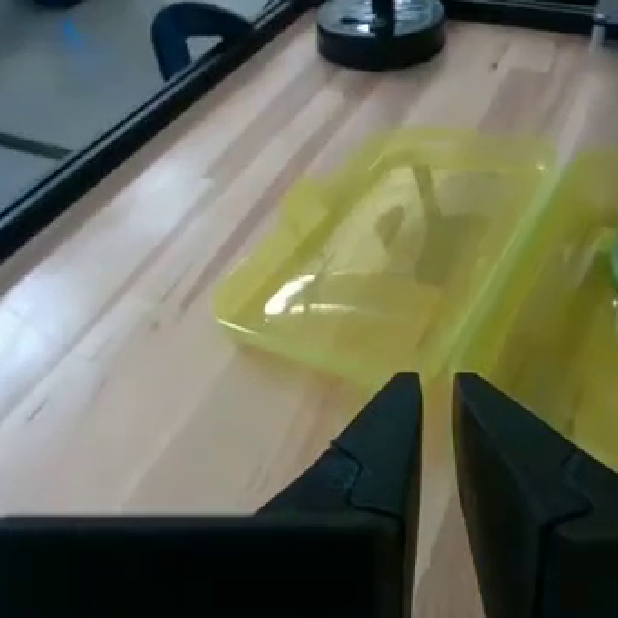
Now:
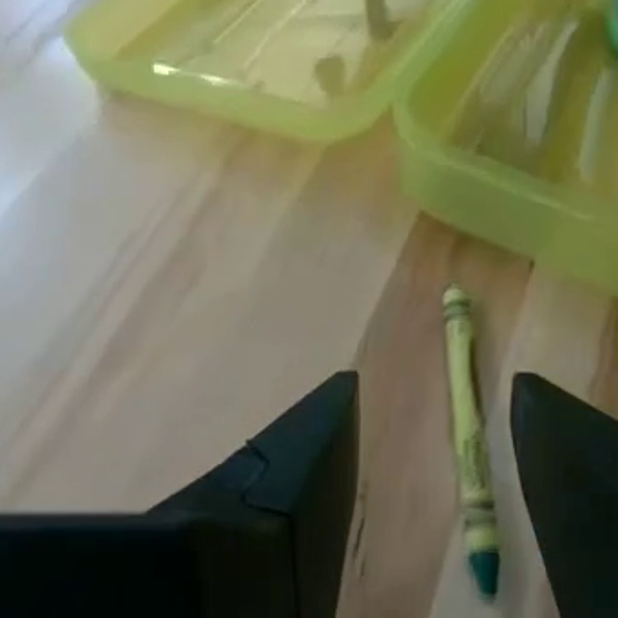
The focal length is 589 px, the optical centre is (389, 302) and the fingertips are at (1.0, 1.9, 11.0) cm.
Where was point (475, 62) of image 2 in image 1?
[511, 308]
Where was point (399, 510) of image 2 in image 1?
out of view
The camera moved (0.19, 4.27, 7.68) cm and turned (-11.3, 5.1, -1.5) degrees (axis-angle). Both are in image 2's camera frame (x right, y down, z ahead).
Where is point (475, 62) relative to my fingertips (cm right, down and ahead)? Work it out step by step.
Same point in image 1: (511, 308)
Lens distortion: small
Without the rotation = (511, 308) rotated by (11.3, -5.1, 1.5) degrees = (460, 194)
Parallax in y = 194 − 62 = 132 px
Pixels from centre = 194 − 302 = -108 px
Depth = (focal length × move down − pixels from centre × move ahead) / parallax = (589 × 4.27 − (-108) × 7.68) / 132 = (2515.03 − (-829.44)) / 132 = 3344.47 / 132 = 25.3 cm
Right of the camera = (x − centre x) × depth / focal length = (475 − 389) × 25.3 / 589 = 3.7 cm
Down from the camera = (y − centre y) × depth / focal length = (62 − 302) × 25.3 / 589 = -10.3 cm
Offset = (right, down, depth) − fingertips = (3.7, -10.3, 25.3) − (1.0, 1.9, 11.0) = (2.7, -12.2, 14.3) cm
Between the fingers? no
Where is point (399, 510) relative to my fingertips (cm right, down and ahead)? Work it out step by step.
Same point in image 1: out of view, so can't triangulate
Depth by eye ≈ 15.8 cm
Right of the camera = (x − centre x) × depth / focal length = (399 − 389) × 15.8 / 589 = 0.3 cm
Down from the camera = (y − centre y) × depth / focal length = (510 − 302) × 15.8 / 589 = 5.6 cm
Offset = (right, down, depth) − fingertips = (0.3, 5.6, 15.8) − (1.0, 1.9, 11.0) = (-0.7, 3.7, 4.8) cm
Between the fingers? no
